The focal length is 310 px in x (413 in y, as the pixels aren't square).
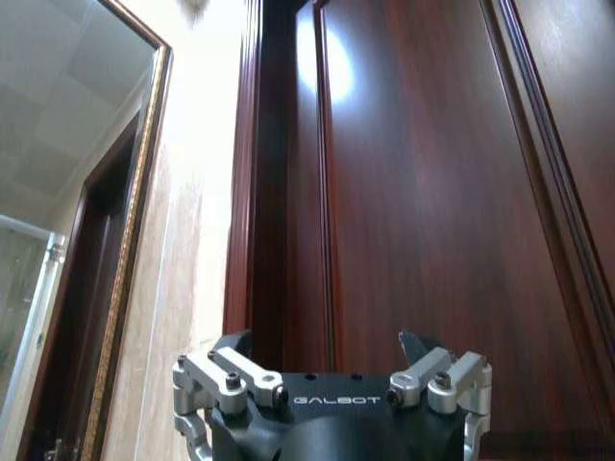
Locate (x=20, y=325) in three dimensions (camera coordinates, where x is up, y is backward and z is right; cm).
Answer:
(-38.7, -182.3, -170.1)

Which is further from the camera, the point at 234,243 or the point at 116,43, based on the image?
the point at 116,43

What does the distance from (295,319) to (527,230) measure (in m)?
0.438

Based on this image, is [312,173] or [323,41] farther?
[323,41]

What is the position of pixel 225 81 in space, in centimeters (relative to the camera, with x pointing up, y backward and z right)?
(37.4, -99.4, -27.2)

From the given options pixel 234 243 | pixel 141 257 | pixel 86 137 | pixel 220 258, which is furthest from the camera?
pixel 86 137

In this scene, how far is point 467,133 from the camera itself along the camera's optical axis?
53.0cm

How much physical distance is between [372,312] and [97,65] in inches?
54.20

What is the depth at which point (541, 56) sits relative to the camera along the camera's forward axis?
478 mm

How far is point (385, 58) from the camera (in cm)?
69.7

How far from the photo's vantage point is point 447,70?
58.6 centimetres

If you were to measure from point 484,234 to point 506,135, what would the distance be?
0.408ft

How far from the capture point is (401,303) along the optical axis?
53.3 centimetres

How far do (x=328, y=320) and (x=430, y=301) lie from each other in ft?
0.673

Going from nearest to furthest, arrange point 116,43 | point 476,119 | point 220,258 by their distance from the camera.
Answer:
point 476,119
point 220,258
point 116,43

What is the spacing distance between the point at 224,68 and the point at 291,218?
0.515 metres

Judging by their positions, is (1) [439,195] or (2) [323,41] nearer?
(1) [439,195]

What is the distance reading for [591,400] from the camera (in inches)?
13.90

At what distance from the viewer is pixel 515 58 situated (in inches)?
19.91

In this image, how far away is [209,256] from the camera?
2.687 ft

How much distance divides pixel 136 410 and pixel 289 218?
56.4 centimetres

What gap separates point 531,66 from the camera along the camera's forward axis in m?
0.487

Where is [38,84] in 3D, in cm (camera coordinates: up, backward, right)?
(45.3, -123.1, -107.8)
